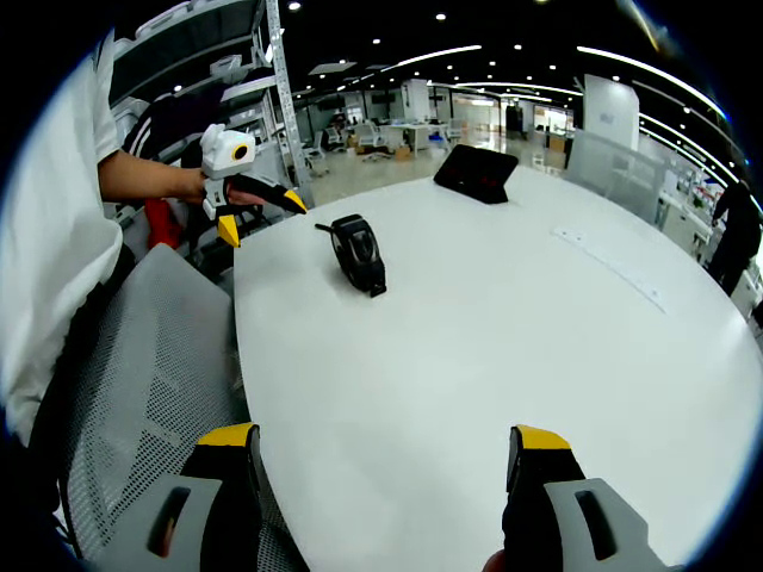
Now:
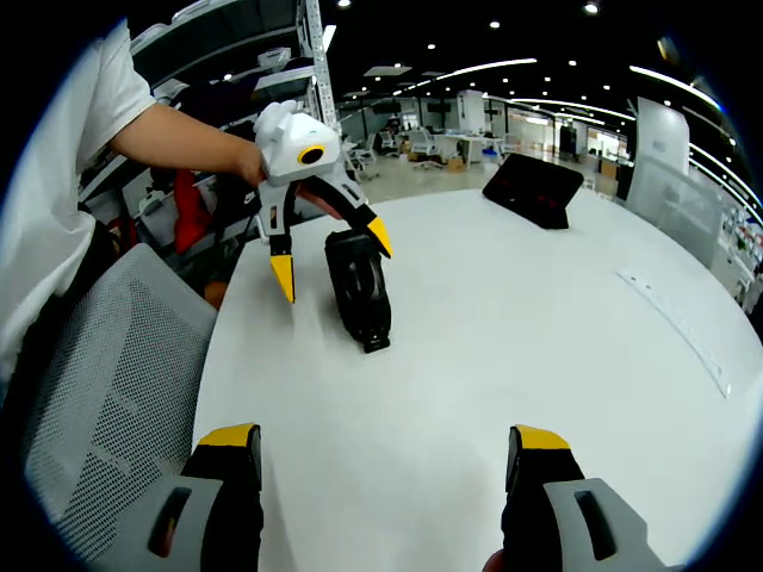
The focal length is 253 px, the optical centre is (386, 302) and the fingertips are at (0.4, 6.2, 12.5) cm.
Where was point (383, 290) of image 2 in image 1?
[377, 254]
